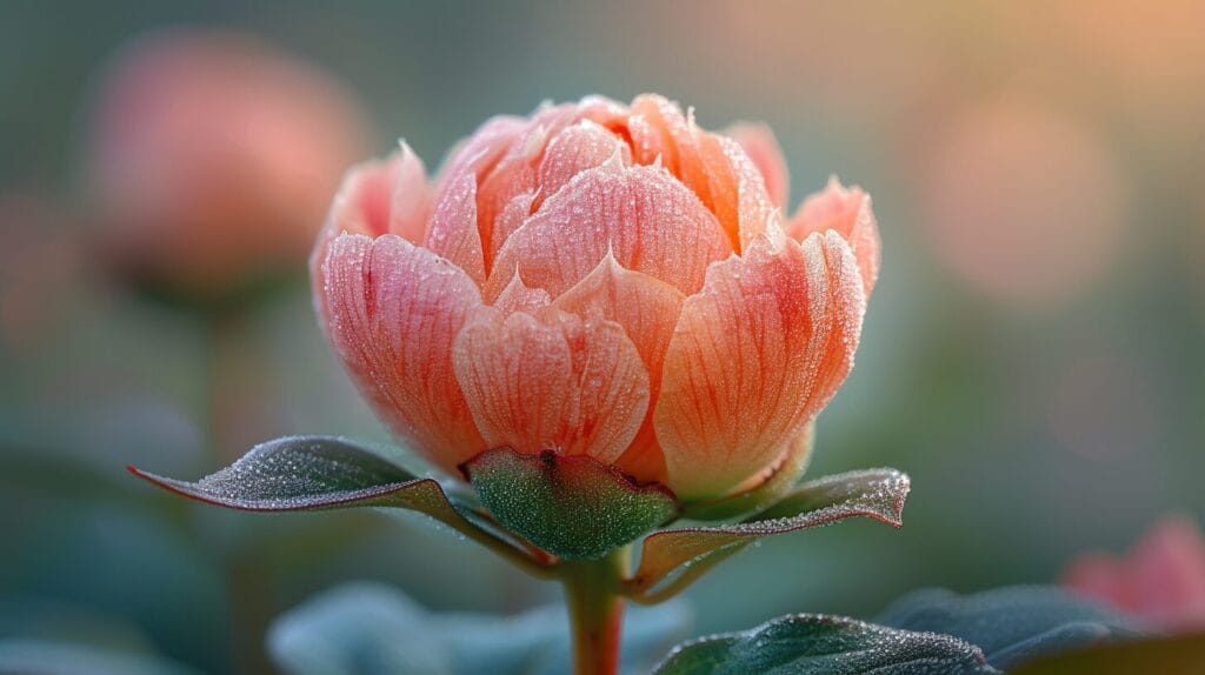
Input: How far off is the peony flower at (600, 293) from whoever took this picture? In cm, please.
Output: 25.3
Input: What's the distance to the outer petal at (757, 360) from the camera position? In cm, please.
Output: 25.8
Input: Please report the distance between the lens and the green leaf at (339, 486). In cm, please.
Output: 26.9
